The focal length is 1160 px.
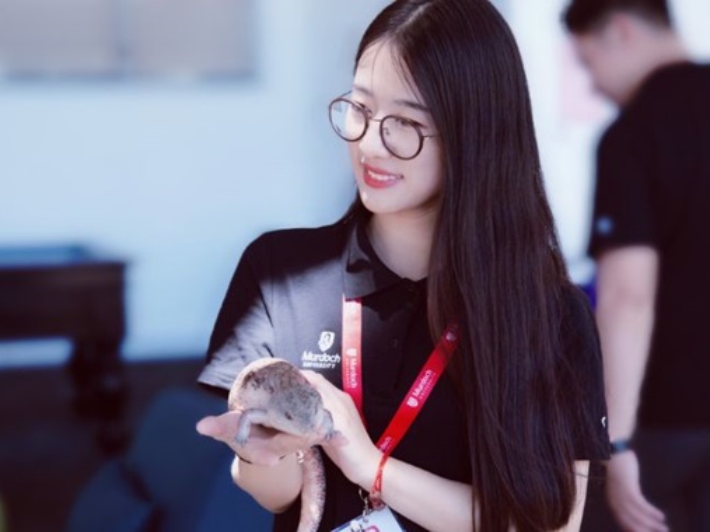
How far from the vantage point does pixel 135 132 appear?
21.4 feet

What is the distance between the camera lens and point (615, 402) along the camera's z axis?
2138mm

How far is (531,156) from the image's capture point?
131 centimetres

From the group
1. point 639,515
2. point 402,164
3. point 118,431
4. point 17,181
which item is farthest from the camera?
point 17,181

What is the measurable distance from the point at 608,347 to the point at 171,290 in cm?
489

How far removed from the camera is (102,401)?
5207 mm

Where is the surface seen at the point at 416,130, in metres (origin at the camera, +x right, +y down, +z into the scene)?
(0.07, -0.14, 1.23)

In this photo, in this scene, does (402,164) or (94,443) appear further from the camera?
(94,443)

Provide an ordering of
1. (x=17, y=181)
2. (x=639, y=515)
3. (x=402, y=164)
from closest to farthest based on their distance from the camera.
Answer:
1. (x=402, y=164)
2. (x=639, y=515)
3. (x=17, y=181)

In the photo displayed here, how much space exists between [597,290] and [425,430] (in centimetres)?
111

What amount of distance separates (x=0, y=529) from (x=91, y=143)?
156 inches

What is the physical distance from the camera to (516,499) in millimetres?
1245

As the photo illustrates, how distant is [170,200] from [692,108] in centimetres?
470

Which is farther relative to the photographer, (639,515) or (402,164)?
(639,515)

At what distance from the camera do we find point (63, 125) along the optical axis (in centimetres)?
642

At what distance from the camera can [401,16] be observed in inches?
49.9

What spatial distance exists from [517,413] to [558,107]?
3847 millimetres

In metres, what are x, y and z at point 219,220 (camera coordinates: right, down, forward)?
(-0.79, -0.27, 6.74)

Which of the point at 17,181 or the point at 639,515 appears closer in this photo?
the point at 639,515

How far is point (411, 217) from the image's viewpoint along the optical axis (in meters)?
1.32

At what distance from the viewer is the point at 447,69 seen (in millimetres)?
1222

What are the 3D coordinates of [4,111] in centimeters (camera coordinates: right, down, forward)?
(-191, -84, 632)

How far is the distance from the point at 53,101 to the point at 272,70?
1.25 metres
